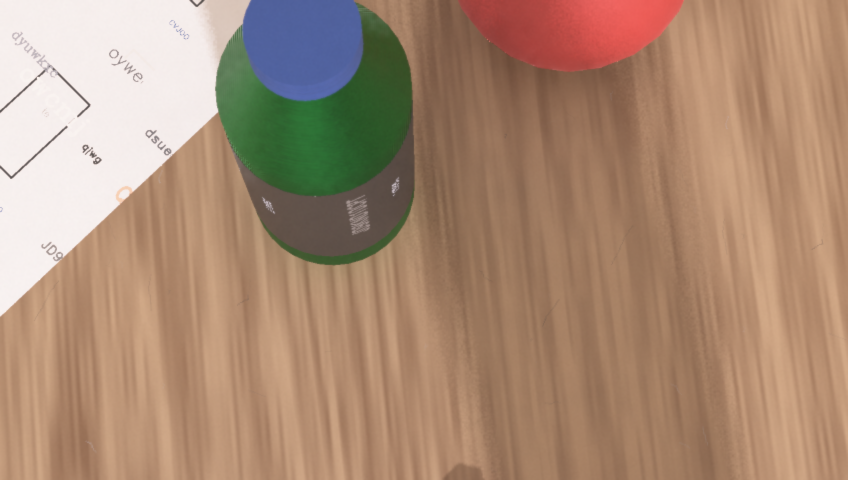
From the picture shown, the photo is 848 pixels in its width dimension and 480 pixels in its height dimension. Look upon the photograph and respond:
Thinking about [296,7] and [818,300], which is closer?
[296,7]

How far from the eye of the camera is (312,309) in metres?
0.620

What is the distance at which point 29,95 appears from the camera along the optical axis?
0.635m

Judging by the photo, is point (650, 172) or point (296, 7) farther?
point (650, 172)

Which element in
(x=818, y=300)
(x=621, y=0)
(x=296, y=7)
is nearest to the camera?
(x=296, y=7)

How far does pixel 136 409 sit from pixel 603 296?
0.520ft

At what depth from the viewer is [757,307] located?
62.0cm

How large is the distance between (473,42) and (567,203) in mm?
65

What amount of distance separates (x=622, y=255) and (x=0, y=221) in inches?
8.20

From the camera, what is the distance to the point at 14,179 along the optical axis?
62.9 cm

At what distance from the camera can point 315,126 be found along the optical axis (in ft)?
1.618

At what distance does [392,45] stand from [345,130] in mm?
31

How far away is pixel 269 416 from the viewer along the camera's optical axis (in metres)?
0.612

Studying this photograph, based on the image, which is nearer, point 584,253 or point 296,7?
point 296,7

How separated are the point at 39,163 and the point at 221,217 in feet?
0.212

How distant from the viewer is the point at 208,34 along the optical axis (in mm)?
640

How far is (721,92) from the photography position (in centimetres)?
63.6

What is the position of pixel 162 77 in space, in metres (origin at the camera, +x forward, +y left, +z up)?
(0.637, 0.089, 0.055)

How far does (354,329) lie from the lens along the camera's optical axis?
0.618m

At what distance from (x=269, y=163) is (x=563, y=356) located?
0.494 ft

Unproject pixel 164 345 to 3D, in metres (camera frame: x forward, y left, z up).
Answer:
(0.617, 0.086, -0.035)

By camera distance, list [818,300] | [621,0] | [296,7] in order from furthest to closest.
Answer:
[818,300] → [621,0] → [296,7]

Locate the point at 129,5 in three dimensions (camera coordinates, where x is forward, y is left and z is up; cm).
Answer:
(64.2, 10.1, 8.1)
